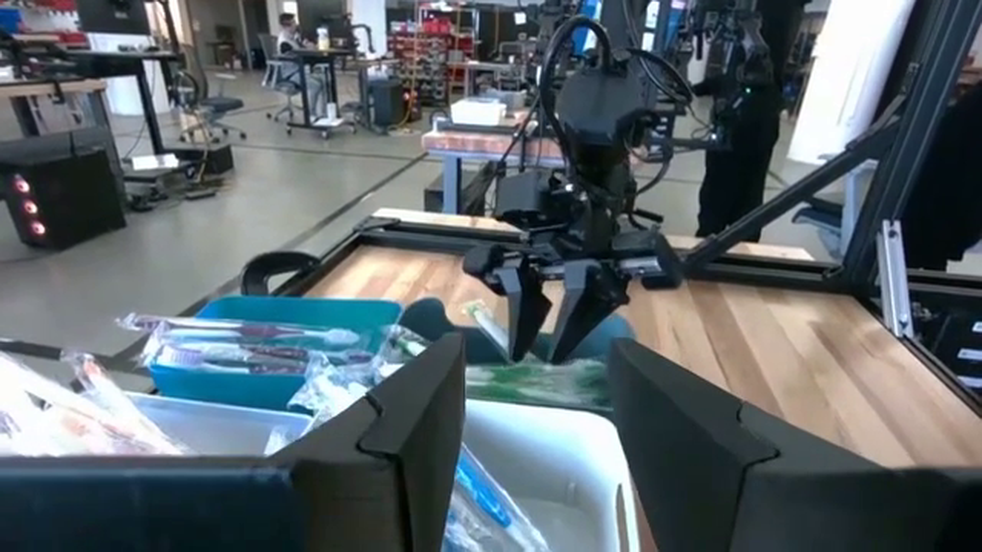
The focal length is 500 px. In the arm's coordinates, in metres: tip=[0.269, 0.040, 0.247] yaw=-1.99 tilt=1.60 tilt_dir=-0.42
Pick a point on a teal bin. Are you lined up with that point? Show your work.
Teal bin: pixel (359, 315)
Going straight down, the gripper lands: below the picture
Gap right in the picture ~ -0.140 m
Gap up in the picture ~ 0.357 m
Picture right, in the arm's axes = (cos(yaw), sin(yaw)) = (cos(-1.99), sin(-1.99)) = (-0.407, -0.913)
Picture up, in the arm's axes = (-sin(yaw), cos(yaw)) = (0.913, -0.407)
Move = gap right * picture right + gap up * picture up = -0.140 * (-0.407, -0.913) + 0.357 * (0.913, -0.407) = (0.383, -0.017) m
Goal = tip + move = (0.269, 0.040) + (0.383, -0.017) = (0.652, 0.023) m
Distance to move = sqrt(0.383**2 + (-0.017)**2) = 0.383 m
Lined up (within 0.02 m)? 0.383 >= 0.02, so no
